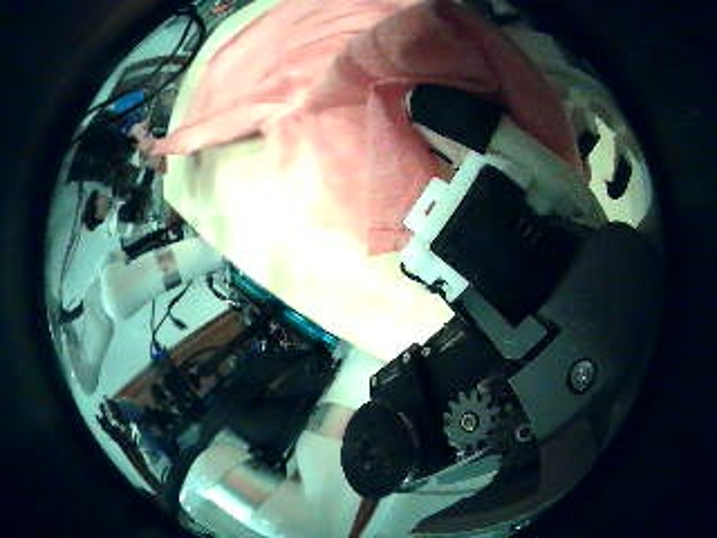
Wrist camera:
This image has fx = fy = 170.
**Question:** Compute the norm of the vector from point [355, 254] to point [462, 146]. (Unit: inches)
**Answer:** 5.4

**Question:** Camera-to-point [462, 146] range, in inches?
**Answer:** 3.9

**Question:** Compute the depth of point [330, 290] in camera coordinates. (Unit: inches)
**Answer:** 7.8

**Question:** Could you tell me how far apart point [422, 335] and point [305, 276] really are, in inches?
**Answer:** 6.1

